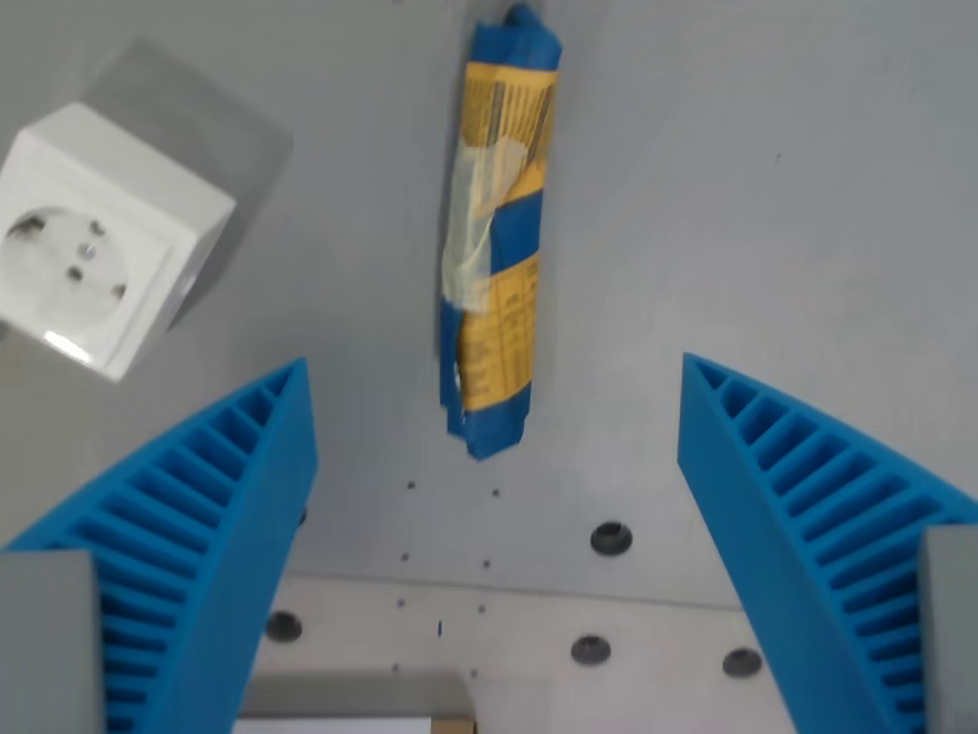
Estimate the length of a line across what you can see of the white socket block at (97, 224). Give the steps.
True size: about 7.6 cm
Opposite edges: (35, 337), (142, 143)
Size in pixels = sqrt((142 - 35)^2 + (337 - 143)^2) = 222 px
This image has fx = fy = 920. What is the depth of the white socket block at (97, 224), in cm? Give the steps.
Distance = focal length * true size / size in pixels = 920 * 7.6 / 222 = 31.5 cm
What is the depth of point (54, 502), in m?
0.394
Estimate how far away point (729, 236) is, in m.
0.346
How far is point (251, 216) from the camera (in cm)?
34.2
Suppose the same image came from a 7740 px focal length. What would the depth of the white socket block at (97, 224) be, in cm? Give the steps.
Distance = focal length * true size / size in pixels = 7740 * 7.6 / 222 = 265.0 cm
